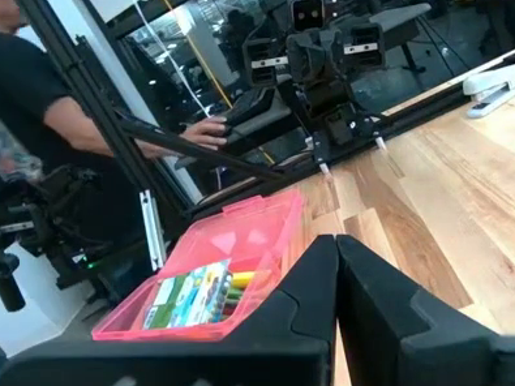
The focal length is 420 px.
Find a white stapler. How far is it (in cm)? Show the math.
Position in the image: (492, 86)
Edge pixels: (494, 70), (503, 103)
Size in pixels = sqrt((503 - 494)**2 + (103 - 70)**2) = 34 px
Real size ~ 5.4 cm
Depth = focal length * real size / size in pixels = 420 * 5.4 / 34 = 66.7 cm
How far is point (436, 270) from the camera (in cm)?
38.5
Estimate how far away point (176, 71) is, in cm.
375.6
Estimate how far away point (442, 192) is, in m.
0.501
